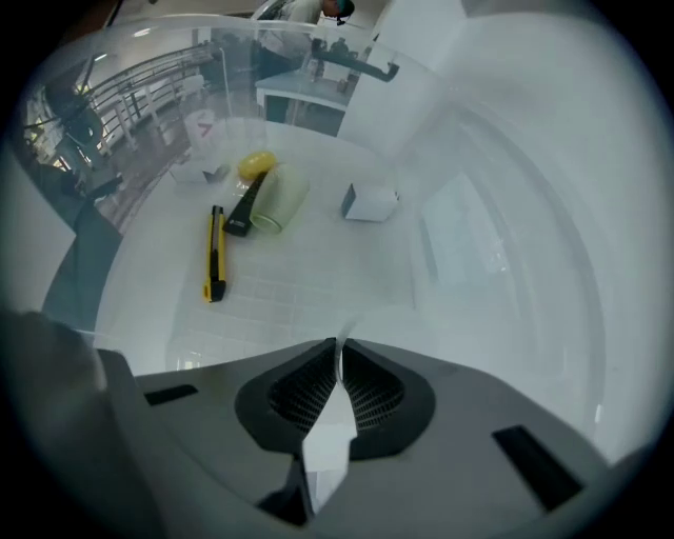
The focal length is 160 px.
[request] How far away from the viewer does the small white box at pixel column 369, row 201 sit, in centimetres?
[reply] 28.6
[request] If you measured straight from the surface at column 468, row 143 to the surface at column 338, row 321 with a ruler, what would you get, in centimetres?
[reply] 40.5
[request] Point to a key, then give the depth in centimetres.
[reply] key not found
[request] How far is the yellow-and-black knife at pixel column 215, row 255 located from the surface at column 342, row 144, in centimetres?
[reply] 47.7
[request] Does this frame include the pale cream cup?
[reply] yes
